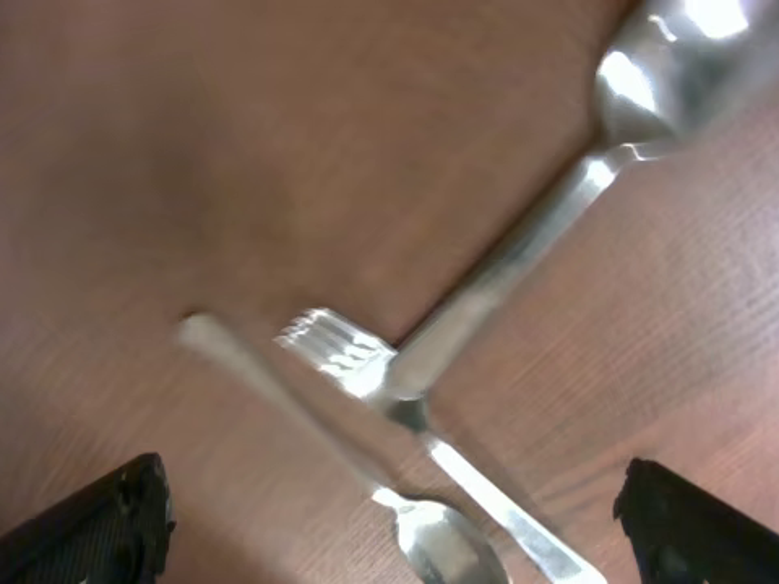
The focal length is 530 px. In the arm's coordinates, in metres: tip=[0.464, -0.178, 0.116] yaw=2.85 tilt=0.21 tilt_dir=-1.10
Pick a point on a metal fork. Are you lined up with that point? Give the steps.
Metal fork: pixel (351, 356)
Going straight down, the gripper lands at: (440, 291)
Error right in the image ≈ -0.038 m
Error up in the image ≈ -0.031 m
Image right, in the arm's axes = (cos(yaw), sin(yaw)) = (cos(2.85), sin(2.85)) = (-0.958, 0.287)
Image up, in the arm's axes = (-sin(yaw), cos(yaw)) = (-0.287, -0.958)
Move = error right × image right + error up × image up = -0.038 × (-0.958, 0.287) + (-0.031) × (-0.287, -0.958) = (0.045, 0.019) m
Target = tip + move = (0.464, -0.178) + (0.045, 0.019) = (0.509, -0.159) m
Length of the move = √(0.045² + 0.019²) = 0.049 m
Lined up (within 0.02 m)? 0.049 ≥ 0.02, so no
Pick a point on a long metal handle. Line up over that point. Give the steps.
Long metal handle: pixel (429, 351)
Going straight down, the gripper lands at: (440, 291)
Error right in the image ≈ -0.004 m
Error up in the image ≈ -0.026 m
Image right, in the arm's axes = (cos(yaw), sin(yaw)) = (cos(2.85), sin(2.85)) = (-0.958, 0.287)
Image up, in the arm's axes = (-sin(yaw), cos(yaw)) = (-0.287, -0.958)
Move = error right × image right + error up × image up = -0.004 × (-0.958, 0.287) + (-0.026) × (-0.287, -0.958) = (0.011, 0.024) m
Target = tip + move = (0.464, -0.178) + (0.011, 0.024) = (0.475, -0.154) m
Length of the move = √(0.011² + 0.024²) = 0.026 m
Lined up before moving (within 0.02 m)? 0.026 ≥ 0.02, so no
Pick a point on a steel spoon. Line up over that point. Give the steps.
Steel spoon: pixel (448, 550)
Going straight down, the gripper lands at: (440, 291)
Error right in the image ≈ 0.008 m
Error up in the image ≈ -0.127 m
Image right, in the arm's axes = (cos(yaw), sin(yaw)) = (cos(2.85), sin(2.85)) = (-0.958, 0.287)
Image up, in the arm's axes = (-sin(yaw), cos(yaw)) = (-0.287, -0.958)
Move = error right × image right + error up × image up = 0.008 × (-0.958, 0.287) + (-0.127) × (-0.287, -0.958) = (0.029, 0.124) m
Target = tip + move = (0.464, -0.178) + (0.029, 0.124) = (0.493, -0.054) m
Length of the move = √(0.029² + 0.124²) = 0.127 m
Lined up before moving (within 0.02 m)? 0.127 ≥ 0.02, so no
